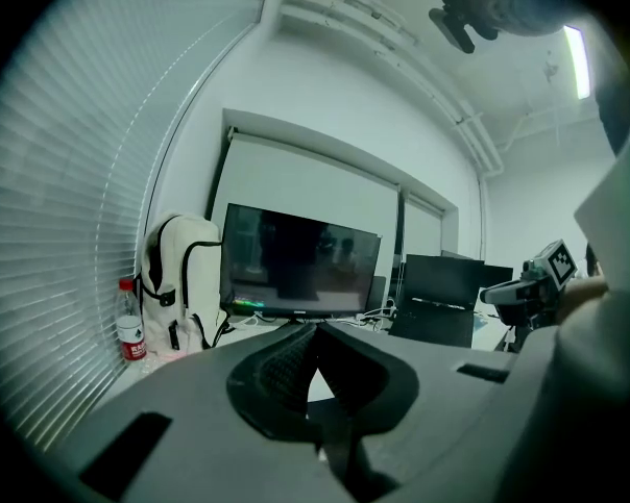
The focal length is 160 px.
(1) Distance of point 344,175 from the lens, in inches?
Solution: Close to 40.0 inches.
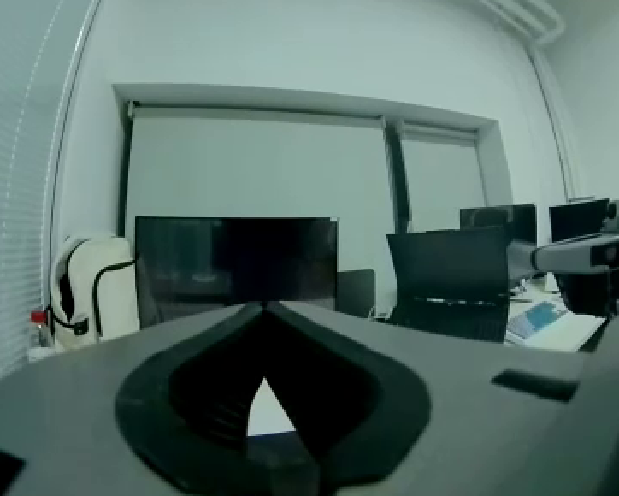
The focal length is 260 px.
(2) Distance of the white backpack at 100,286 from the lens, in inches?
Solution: Close to 20.0 inches.
